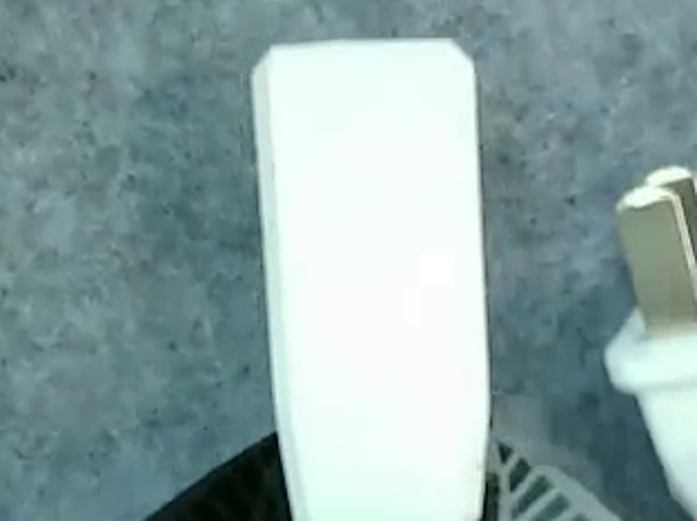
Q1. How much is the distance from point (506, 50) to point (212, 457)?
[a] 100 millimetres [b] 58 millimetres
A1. [b] 58 millimetres

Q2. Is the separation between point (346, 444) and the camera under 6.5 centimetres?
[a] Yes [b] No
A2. [b] No

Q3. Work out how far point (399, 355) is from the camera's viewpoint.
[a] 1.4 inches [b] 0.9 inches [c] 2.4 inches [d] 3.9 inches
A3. [d] 3.9 inches

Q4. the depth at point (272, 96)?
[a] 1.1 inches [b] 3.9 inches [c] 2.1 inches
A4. [b] 3.9 inches

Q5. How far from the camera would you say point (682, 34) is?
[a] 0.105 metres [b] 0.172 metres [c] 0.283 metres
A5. [a] 0.105 metres

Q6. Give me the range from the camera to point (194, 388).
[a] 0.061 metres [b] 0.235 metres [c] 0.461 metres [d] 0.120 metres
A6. [d] 0.120 metres

